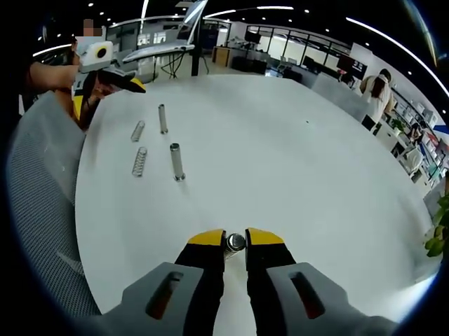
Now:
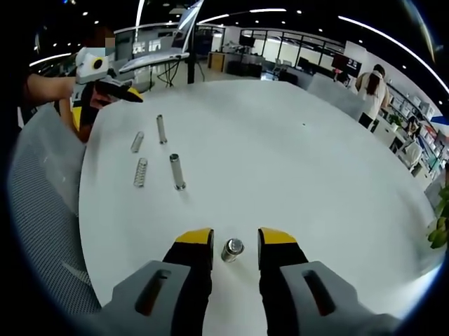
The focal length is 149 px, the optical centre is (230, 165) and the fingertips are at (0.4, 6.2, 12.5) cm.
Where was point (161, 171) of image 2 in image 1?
[160, 161]
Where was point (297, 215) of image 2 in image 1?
[295, 213]
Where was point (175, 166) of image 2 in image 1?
[175, 156]
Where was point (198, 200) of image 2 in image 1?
[197, 193]
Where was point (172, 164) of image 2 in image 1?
[172, 153]
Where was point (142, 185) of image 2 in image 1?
[140, 175]
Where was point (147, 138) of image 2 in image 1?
[148, 127]
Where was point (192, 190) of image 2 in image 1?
[191, 182]
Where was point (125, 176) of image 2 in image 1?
[124, 164]
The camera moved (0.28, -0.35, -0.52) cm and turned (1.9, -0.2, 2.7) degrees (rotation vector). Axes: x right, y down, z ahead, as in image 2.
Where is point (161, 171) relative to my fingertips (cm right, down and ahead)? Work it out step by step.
Match in image 1: (160, 161)
Lens distortion: small
Without the rotation = (160, 161) rotated by (-1.9, 0.2, -2.7) degrees = (161, 169)
Shift in y = 169 - 171 = -2 px, too small to triangulate
Depth by eye ~ 22.1 cm
Right of the camera ~ -11.2 cm
Down from the camera ~ 1.0 cm
Offset = (right, down, depth) - fingertips = (-11.2, 1.0, 22.1) - (0.4, 6.2, 12.5) = (-11.6, -5.2, 9.6) cm
Between the fingers? no
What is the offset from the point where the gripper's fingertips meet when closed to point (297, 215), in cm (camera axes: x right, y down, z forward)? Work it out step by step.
Match in image 1: (295, 213)
Lens distortion: too large to triangulate
Depth by eye ~ 19.4 cm
Right of the camera ~ 9.7 cm
Down from the camera ~ 7.3 cm
Offset = (right, down, depth) - fingertips = (9.7, 7.3, 19.4) - (0.4, 6.2, 12.5) = (9.3, 1.1, 6.9) cm
Between the fingers? no
